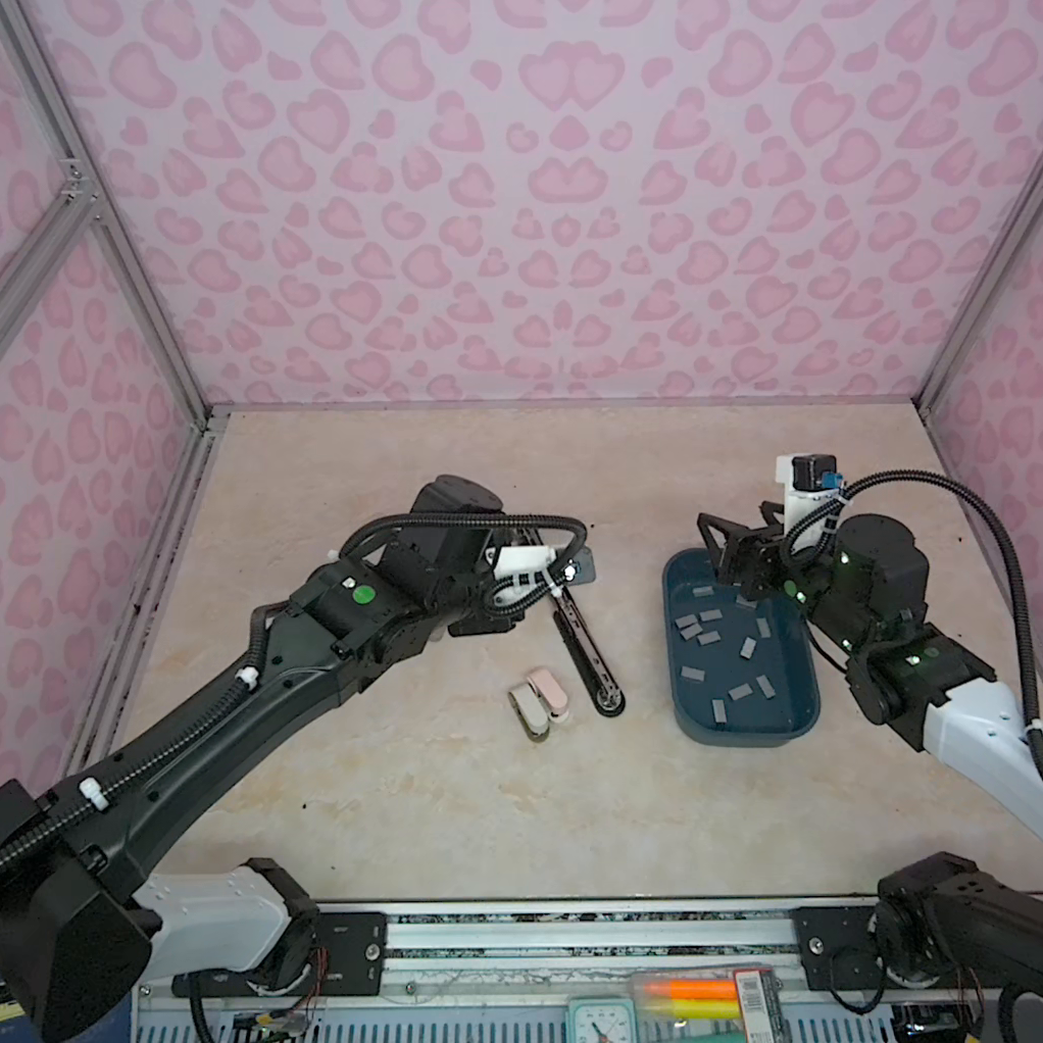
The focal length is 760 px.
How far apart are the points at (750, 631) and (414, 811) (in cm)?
46.3
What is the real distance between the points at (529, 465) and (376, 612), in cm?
65.9
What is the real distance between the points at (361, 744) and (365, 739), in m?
0.007
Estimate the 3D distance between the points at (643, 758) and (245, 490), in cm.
68.1
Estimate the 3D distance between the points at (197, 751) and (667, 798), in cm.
57.1
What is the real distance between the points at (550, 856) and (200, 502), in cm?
69.9
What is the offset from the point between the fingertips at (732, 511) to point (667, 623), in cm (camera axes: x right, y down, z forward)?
-4.8, 13.9, 10.7
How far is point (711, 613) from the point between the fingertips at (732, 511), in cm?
22.0
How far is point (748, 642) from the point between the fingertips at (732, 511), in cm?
23.5
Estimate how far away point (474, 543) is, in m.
0.584
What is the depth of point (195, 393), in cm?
123.0
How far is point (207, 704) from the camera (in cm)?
46.4
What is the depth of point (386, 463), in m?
1.161
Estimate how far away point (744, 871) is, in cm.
81.1
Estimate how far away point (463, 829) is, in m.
0.830
